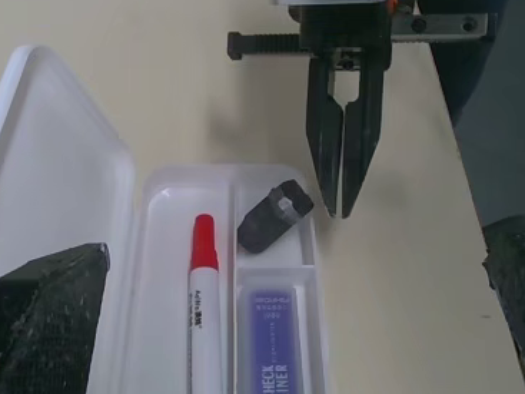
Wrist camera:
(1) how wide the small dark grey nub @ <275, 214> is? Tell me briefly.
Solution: 0.8 inches wide.
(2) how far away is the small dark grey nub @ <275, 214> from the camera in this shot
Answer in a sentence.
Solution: It's roughly 10.8 inches from the lens.
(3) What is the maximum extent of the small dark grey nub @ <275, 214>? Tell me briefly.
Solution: Around 1.6 inches long.
